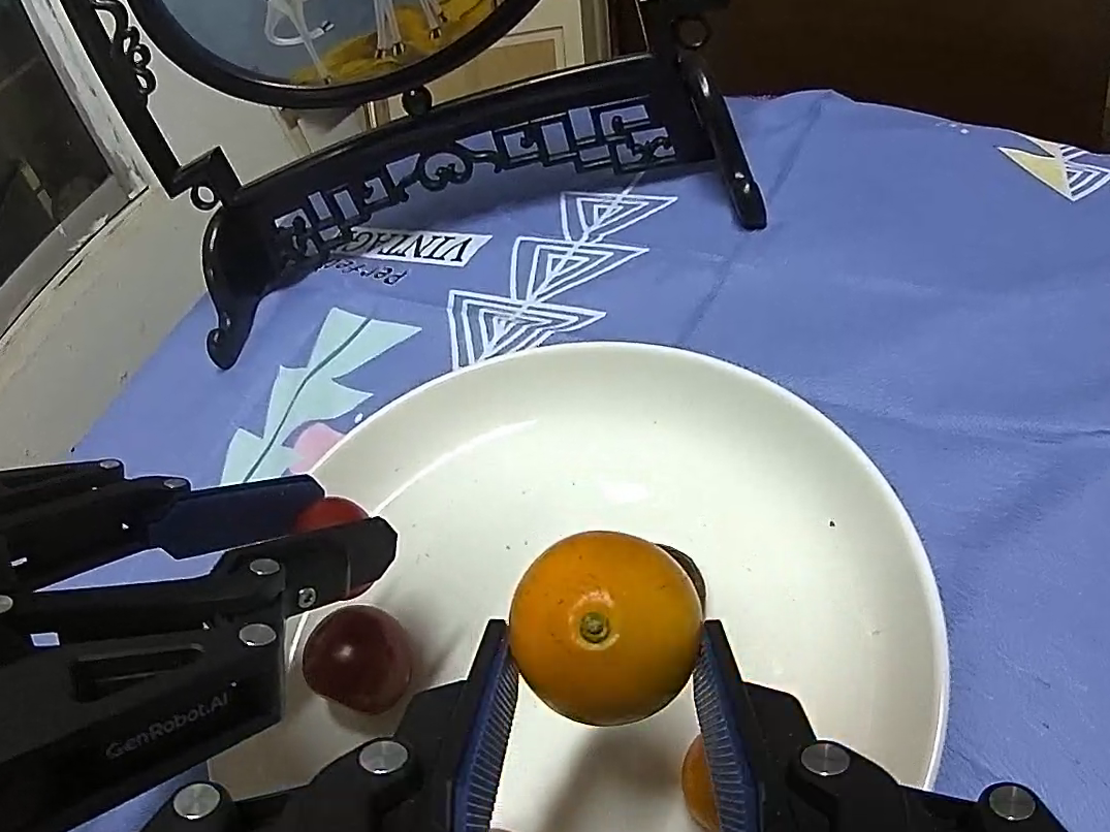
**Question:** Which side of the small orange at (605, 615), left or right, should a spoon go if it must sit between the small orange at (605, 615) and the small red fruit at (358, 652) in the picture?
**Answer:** Left.

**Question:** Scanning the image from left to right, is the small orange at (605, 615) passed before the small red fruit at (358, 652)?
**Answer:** No.

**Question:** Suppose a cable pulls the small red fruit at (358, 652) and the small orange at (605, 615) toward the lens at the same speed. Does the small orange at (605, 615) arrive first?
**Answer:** Yes.

